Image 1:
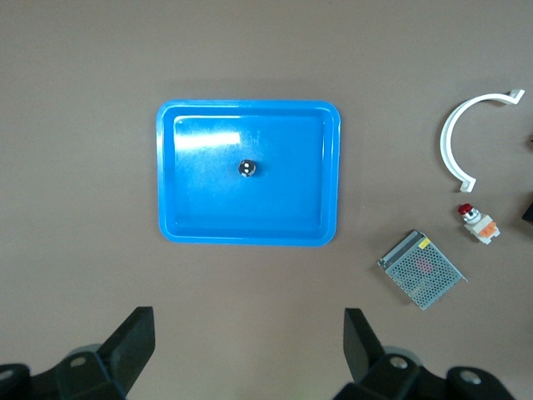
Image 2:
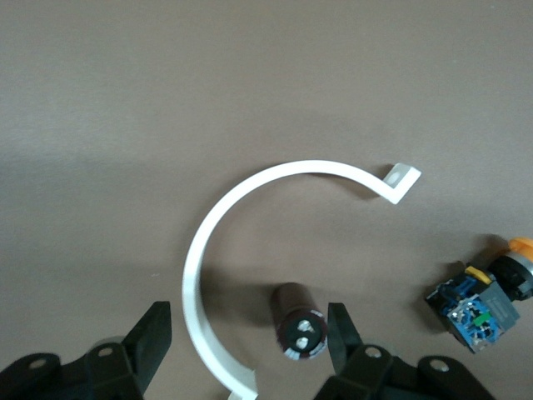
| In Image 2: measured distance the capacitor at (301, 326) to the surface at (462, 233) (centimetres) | 13.9 |
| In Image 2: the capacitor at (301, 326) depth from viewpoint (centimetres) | 17.2 |
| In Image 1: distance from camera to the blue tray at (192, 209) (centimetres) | 63.4 |
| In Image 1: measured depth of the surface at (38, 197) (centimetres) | 64.1 |
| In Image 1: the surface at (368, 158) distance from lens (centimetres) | 61.1 |
